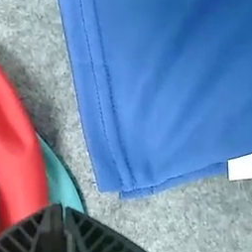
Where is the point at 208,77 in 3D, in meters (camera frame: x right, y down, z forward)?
(0.042, -0.025, 0.235)

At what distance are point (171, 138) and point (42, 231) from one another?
134mm

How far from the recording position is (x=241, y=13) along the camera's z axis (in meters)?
0.23

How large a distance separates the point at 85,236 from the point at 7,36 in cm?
15.6

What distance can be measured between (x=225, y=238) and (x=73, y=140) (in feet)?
0.32

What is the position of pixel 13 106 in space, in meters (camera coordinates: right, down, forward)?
(-0.056, -0.010, 0.217)

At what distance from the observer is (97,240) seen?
0.12 m

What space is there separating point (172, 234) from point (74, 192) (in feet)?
0.19

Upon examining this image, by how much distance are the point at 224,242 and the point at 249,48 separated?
103mm

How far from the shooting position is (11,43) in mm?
240

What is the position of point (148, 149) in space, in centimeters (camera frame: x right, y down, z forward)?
(1.2, 1.3, 24.1)

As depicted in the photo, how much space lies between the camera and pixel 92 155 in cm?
24.0

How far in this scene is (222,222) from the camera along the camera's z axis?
0.797 ft

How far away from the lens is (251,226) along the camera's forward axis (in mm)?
242

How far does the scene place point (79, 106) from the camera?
0.788 feet

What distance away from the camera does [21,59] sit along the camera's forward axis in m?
0.24

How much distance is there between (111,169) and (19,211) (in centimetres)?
5.7

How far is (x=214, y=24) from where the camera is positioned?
0.23 metres
